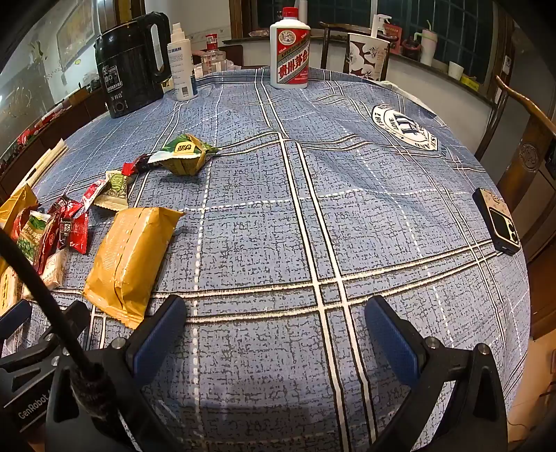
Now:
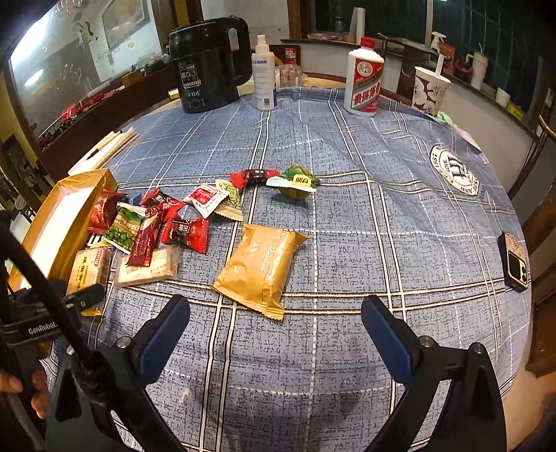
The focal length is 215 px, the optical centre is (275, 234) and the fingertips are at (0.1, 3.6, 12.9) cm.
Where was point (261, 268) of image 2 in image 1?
[114, 260]
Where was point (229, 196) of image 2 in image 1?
[111, 184]
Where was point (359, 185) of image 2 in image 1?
[270, 147]
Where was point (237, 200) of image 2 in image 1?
[121, 188]
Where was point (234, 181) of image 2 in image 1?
[125, 169]
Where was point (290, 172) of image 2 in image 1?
[173, 143]
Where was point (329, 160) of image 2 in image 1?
[236, 128]
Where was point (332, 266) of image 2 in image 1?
[222, 250]
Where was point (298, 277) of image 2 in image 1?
[175, 271]
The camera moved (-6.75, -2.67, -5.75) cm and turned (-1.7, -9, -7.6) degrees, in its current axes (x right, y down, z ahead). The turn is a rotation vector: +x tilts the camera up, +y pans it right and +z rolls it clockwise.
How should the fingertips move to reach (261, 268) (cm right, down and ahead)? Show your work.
Match in image 1: (114, 260)
Lens distortion: too large to triangulate
Depth by eye ≈ 17.0 cm
Right of the camera = (x − centre x) × depth ÷ focal length = (261 − 275) × 17.0 ÷ 215 = -1.1 cm
Down from the camera = (y − centre y) × depth ÷ focal length = (268 − 234) × 17.0 ÷ 215 = 2.7 cm
Offset = (right, down, depth) − fingertips = (-1.1, 2.7, 17.0) − (0.1, 3.6, 12.9) = (-1.2, -0.9, 4.1) cm
Between the fingers? no
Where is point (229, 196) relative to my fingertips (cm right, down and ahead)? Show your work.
Match in image 1: (111, 184)
Lens distortion: too large to triangulate
Depth by eye ≈ 22.9 cm
Right of the camera ≈ -5.1 cm
Down from the camera ≈ -4.2 cm
Offset = (right, down, depth) − fingertips = (-5.1, -4.2, 22.9) − (0.1, 3.6, 12.9) = (-5.2, -7.8, 10.0) cm
Between the fingers? no
